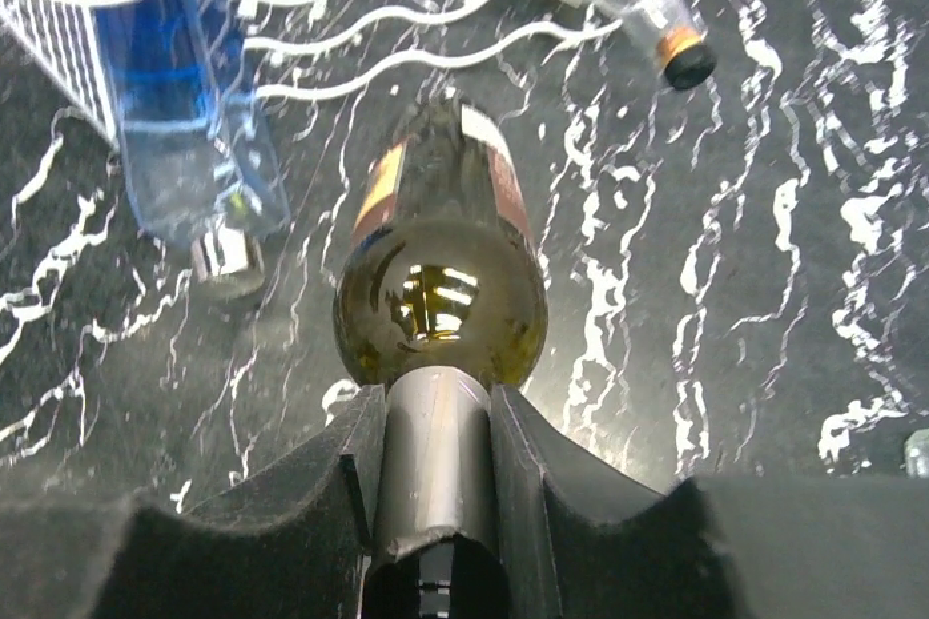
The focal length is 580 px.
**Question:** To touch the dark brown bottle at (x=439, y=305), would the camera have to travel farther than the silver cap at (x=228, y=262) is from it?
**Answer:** No

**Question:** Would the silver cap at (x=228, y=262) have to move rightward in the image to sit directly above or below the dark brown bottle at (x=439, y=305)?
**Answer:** Yes

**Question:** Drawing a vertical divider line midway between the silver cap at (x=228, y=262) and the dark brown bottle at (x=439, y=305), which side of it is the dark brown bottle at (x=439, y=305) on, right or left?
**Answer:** Right

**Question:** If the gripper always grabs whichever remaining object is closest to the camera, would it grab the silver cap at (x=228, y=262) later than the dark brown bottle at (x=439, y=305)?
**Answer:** Yes

